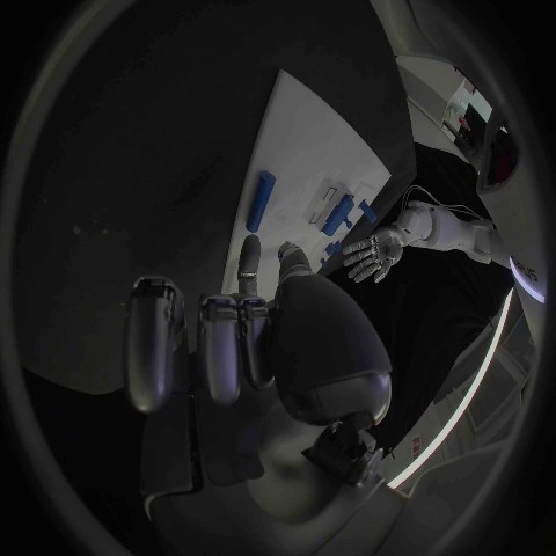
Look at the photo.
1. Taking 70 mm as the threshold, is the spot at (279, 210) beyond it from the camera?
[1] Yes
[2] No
[1] Yes
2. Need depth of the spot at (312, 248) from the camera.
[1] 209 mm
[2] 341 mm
[2] 341 mm
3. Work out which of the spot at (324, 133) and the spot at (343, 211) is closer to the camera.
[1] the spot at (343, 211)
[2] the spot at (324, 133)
[2] the spot at (324, 133)
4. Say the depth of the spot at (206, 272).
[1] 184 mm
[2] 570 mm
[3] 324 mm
[1] 184 mm
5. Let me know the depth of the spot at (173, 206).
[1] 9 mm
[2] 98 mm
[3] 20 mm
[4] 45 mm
[2] 98 mm
